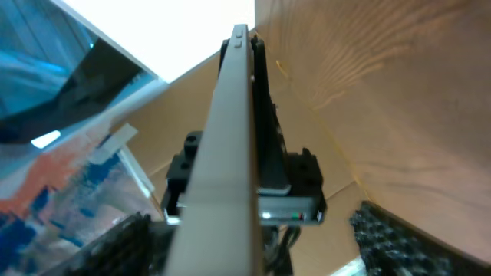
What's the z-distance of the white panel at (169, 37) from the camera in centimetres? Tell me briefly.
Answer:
Around 65.5 centimetres.
